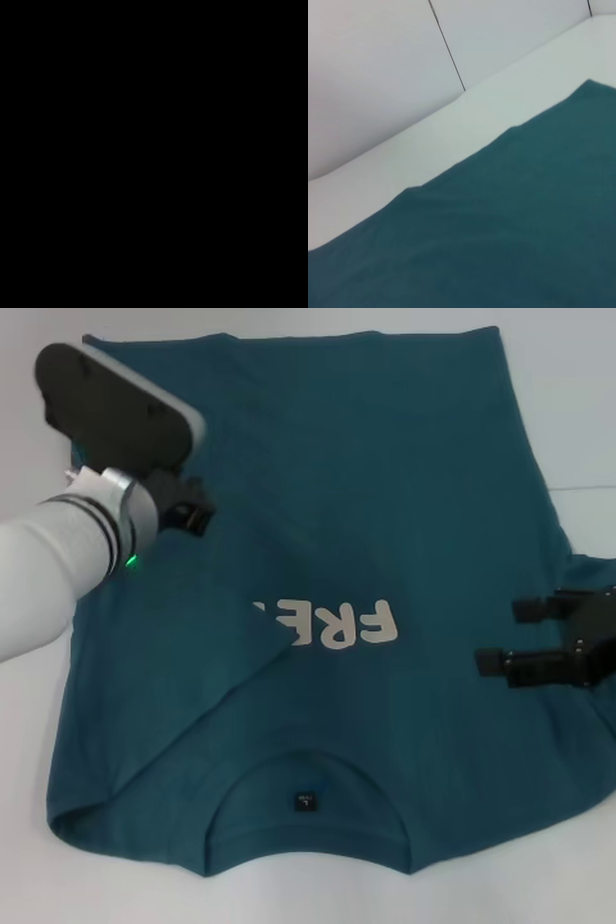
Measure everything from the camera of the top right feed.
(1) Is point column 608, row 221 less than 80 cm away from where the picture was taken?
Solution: yes
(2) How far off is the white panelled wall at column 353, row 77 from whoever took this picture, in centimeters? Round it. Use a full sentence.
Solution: The distance from the camera to the white panelled wall at column 353, row 77 is 76 cm.
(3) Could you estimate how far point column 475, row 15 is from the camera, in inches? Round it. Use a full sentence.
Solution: From where the picture was taken, point column 475, row 15 is about 33 in away.
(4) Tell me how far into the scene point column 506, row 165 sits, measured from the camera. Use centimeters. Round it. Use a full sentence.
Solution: Point column 506, row 165 appears at a camera distance of 54 cm.
